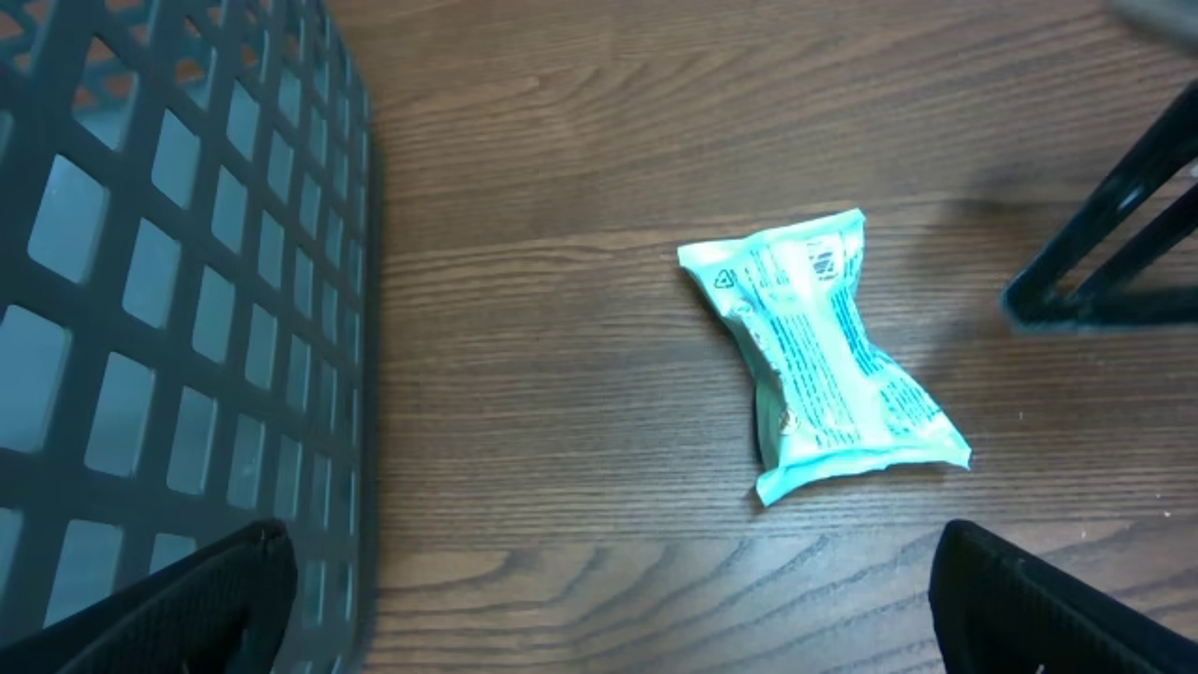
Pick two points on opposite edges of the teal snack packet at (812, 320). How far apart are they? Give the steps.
Actual size ≈ 11.4 cm
Edge pixels: (781, 227), (863, 470)
Size in the image = √((863 - 781)² + (470 - 227)²) = 256 px
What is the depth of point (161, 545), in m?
0.136
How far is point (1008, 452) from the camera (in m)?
0.254
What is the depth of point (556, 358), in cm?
30.3
